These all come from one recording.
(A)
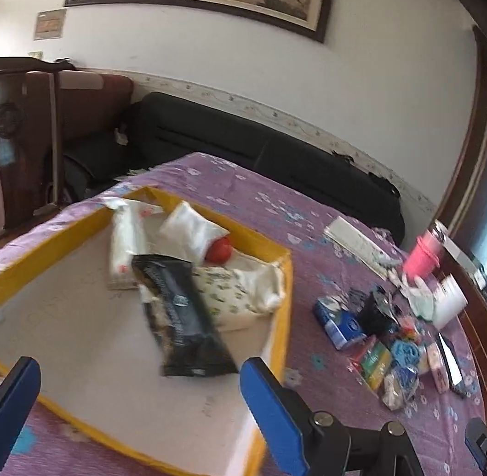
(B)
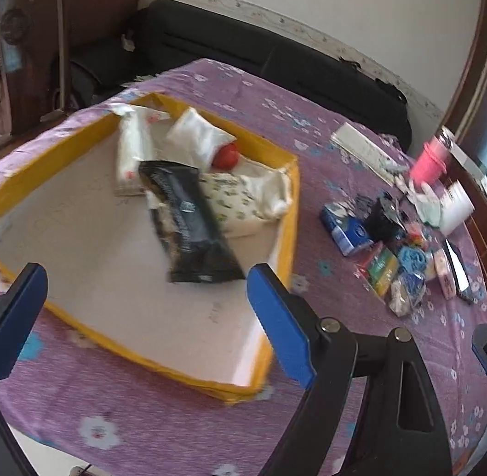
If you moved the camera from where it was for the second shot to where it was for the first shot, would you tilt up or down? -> up
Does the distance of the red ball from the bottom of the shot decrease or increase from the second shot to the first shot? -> decrease
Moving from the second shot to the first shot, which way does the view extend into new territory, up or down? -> up
